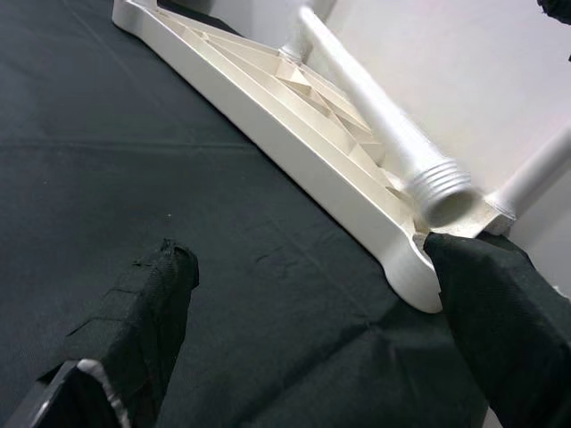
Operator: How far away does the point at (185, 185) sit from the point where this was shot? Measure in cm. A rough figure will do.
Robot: 27
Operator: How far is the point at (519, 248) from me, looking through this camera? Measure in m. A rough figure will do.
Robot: 0.59
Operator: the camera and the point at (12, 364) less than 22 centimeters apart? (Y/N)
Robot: Y
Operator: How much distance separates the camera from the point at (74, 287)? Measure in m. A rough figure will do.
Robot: 0.16
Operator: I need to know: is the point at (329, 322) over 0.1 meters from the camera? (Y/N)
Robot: Y
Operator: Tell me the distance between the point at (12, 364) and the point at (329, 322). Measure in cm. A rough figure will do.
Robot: 16
